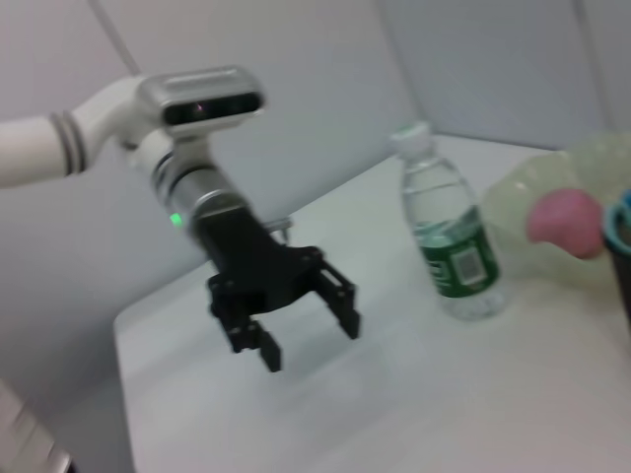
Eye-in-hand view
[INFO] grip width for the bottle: 2.3in
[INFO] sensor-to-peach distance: 20.3in
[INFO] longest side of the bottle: 7.0in
